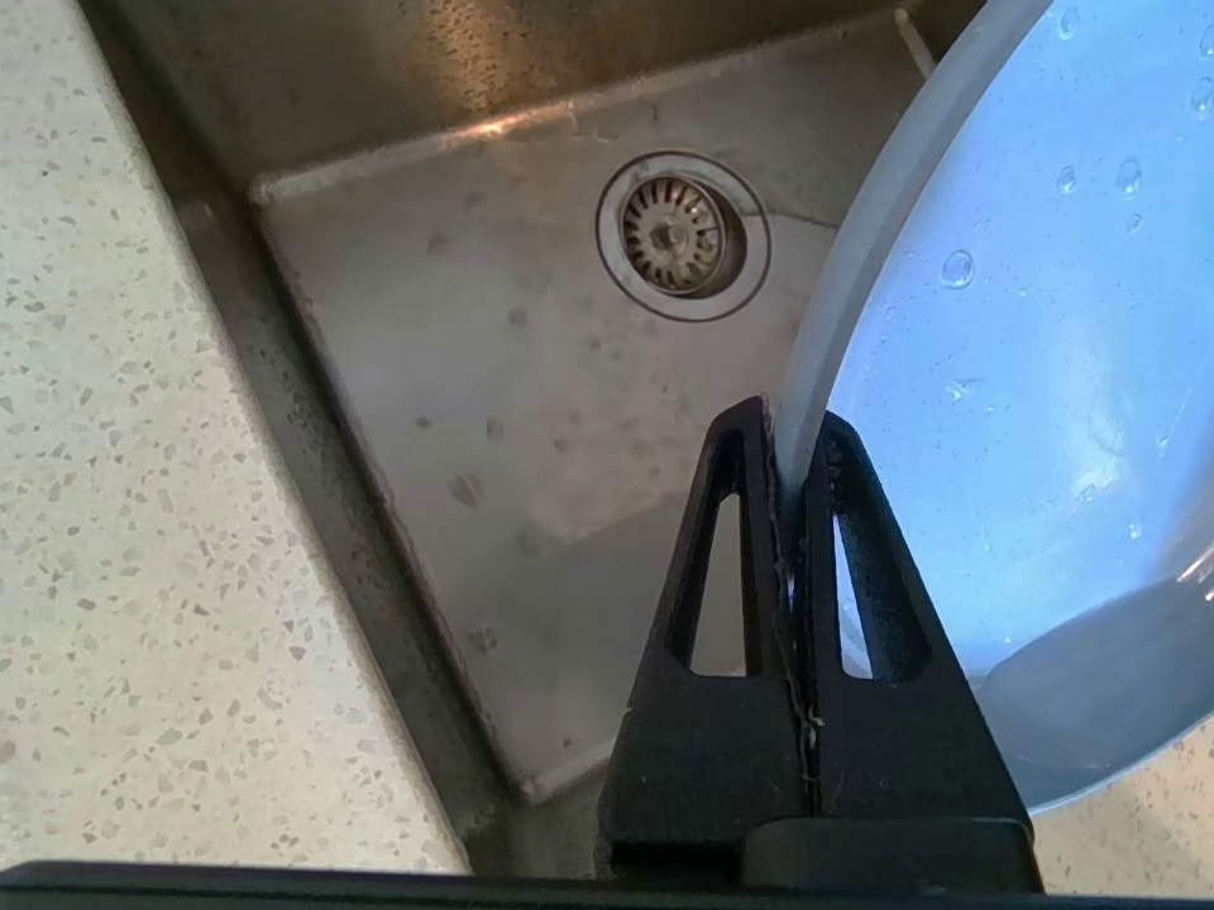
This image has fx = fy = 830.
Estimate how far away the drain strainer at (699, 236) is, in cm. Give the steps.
True size ≈ 11.8 cm
Edge pixels: (597, 236), (768, 236)
Apparent size = 768 - 597 = 171 px
Distance from the camera = focal length · true size / apparent size = 830 · 11.8 / 171 = 57.3 cm
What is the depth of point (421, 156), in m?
0.502
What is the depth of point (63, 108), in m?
0.245
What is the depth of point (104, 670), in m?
0.227
